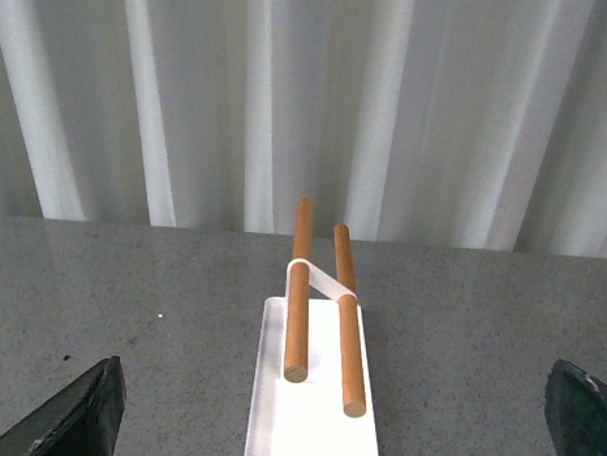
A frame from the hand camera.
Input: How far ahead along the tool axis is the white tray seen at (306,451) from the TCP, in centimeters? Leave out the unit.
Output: 21.1
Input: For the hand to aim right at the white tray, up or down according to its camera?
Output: down
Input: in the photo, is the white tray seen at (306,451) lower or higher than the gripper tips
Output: lower
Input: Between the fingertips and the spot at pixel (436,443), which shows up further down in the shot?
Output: the spot at pixel (436,443)
